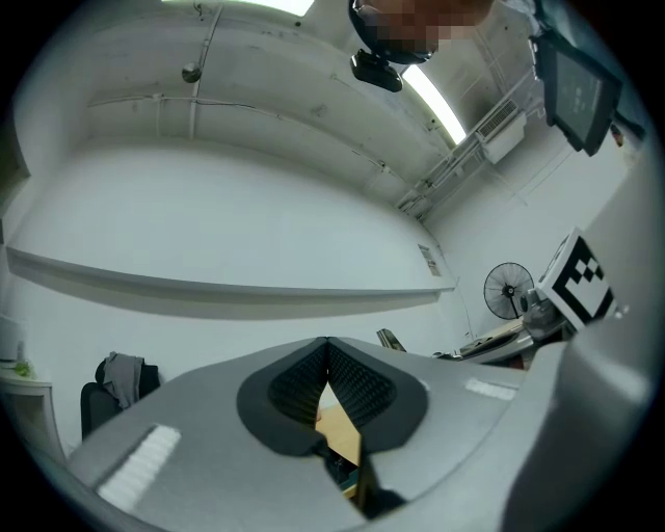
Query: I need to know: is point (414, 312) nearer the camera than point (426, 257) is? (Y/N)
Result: Y
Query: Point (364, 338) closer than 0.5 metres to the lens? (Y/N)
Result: N
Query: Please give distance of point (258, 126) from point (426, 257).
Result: 2.87 metres
